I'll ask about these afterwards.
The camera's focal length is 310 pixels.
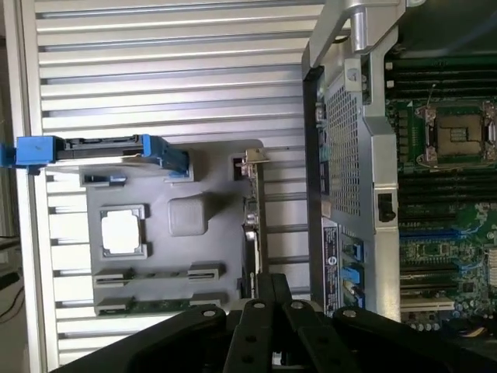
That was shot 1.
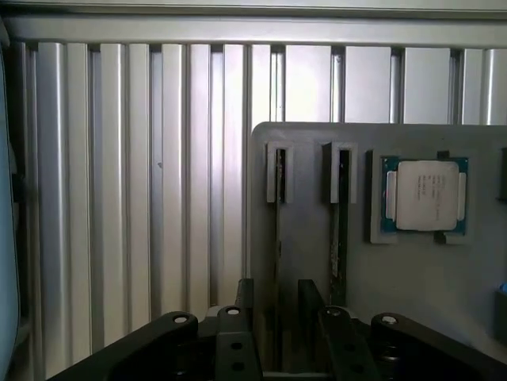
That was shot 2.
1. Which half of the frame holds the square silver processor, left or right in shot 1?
Left
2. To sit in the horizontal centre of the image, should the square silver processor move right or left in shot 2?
Left
